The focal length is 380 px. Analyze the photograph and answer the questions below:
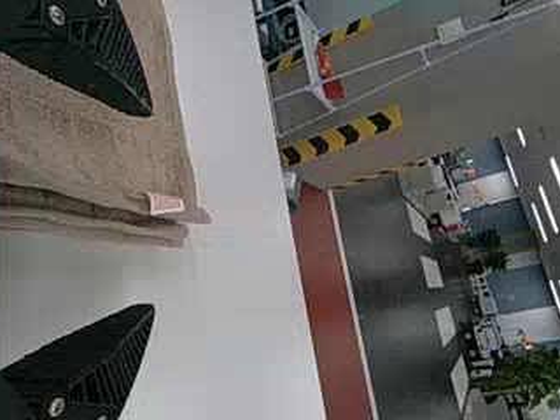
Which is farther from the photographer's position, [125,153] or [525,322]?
[525,322]

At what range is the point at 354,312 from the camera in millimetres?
2957

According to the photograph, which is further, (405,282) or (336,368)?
(405,282)

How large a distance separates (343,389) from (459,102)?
6.274ft

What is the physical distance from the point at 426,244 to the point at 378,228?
11.256 ft

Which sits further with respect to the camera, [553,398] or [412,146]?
[553,398]

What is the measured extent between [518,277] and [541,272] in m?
0.677

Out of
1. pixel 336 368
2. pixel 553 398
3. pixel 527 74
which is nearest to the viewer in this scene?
pixel 527 74

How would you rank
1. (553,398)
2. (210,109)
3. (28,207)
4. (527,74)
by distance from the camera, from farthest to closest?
(553,398) > (527,74) > (210,109) > (28,207)

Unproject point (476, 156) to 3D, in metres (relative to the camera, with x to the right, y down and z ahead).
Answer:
(6.088, -1.655, 11.350)

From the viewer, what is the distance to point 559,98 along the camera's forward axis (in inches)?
81.64

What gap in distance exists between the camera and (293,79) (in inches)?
94.04

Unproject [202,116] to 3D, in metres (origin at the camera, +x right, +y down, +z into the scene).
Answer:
(-0.077, -0.094, 0.385)

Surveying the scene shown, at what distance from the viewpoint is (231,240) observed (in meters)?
0.368

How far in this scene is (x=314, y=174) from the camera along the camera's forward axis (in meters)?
2.592

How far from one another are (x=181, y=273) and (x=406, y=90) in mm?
1992

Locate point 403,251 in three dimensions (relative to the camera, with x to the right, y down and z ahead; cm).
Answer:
(172.7, 57.4, 522.0)

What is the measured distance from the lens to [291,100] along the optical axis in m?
2.364

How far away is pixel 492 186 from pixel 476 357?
5900 mm

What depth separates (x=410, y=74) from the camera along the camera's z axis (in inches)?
74.69

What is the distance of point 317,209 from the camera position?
2950 millimetres

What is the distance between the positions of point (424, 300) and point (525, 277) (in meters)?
8.581

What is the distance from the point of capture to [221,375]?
30.4 cm
